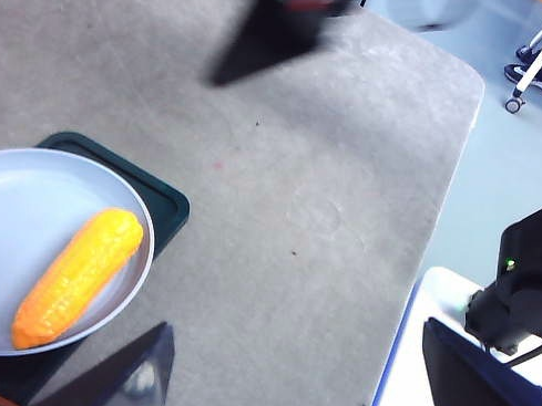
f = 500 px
How far away does the corn at 78,277 sit from the point where this was shot in cm? Answer in a sentence.
From where the picture was taken, the corn at 78,277 is about 40.7 cm away.

camera to the plate at 4,212 longer than camera to the spot at pixel 161,80? True or false?
False.

Which is nearer to us in this shot, the spot at pixel 232,301 or the spot at pixel 428,324? Answer in a sentence.
Of the spot at pixel 232,301 and the spot at pixel 428,324, the one in front from the camera's view is the spot at pixel 428,324.

